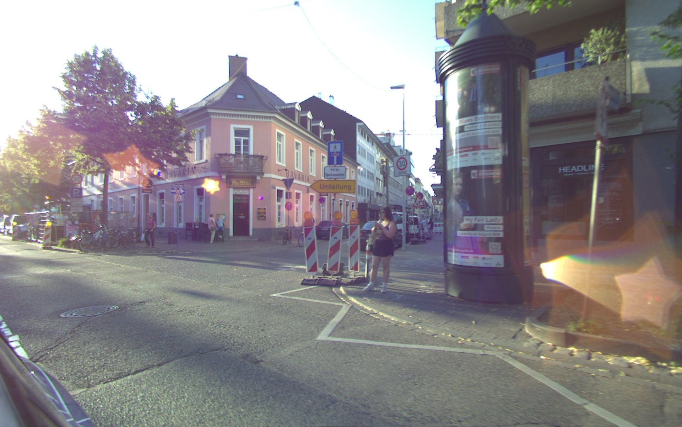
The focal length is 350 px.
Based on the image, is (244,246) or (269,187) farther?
(269,187)

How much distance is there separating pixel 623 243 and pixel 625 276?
3.57ft

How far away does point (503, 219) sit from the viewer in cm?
591

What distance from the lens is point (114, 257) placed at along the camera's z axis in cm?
1560

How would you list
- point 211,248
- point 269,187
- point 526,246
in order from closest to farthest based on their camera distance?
point 526,246, point 211,248, point 269,187

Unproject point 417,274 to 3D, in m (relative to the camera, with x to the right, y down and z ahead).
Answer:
(2.16, 1.58, 9.33)

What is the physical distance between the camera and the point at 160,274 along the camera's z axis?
9.96 meters

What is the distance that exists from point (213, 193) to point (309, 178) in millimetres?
9463

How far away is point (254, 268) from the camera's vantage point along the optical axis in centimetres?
1098

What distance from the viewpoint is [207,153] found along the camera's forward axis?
23037 millimetres

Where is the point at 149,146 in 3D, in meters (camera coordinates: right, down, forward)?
(-11.40, -3.91, 21.67)

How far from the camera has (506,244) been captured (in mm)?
5872

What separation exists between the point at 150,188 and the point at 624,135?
2953cm

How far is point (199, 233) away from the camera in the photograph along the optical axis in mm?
22095

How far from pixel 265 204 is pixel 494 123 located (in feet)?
62.7

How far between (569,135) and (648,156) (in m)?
1.79

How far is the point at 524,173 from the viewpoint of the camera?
19.4 ft

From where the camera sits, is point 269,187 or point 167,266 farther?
point 269,187

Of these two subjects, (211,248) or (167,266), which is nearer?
(167,266)

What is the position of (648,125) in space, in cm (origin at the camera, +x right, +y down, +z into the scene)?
(773, -209, 876)

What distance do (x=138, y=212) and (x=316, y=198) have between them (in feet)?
50.3

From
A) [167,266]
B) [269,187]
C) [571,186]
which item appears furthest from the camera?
[269,187]

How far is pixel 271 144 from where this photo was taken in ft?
78.1
